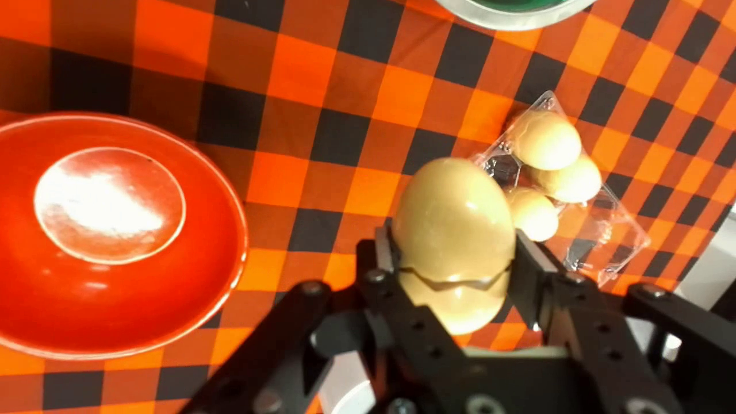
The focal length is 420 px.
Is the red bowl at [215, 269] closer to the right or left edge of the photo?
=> left
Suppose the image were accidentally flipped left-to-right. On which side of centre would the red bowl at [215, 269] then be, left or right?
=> right
